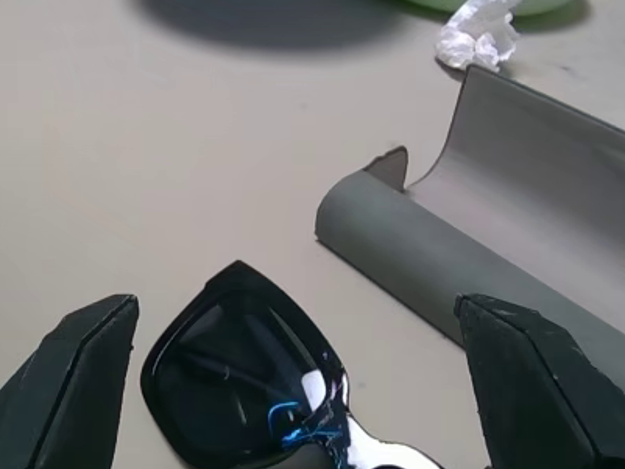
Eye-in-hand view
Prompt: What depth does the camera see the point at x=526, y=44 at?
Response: By my estimate, the point at x=526, y=44 is 438 mm from the camera.

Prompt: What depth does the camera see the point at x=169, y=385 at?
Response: By my estimate, the point at x=169, y=385 is 175 mm from the camera.

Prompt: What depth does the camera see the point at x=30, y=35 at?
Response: By my estimate, the point at x=30, y=35 is 341 mm from the camera.

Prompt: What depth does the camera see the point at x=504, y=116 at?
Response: By my estimate, the point at x=504, y=116 is 266 mm from the camera.

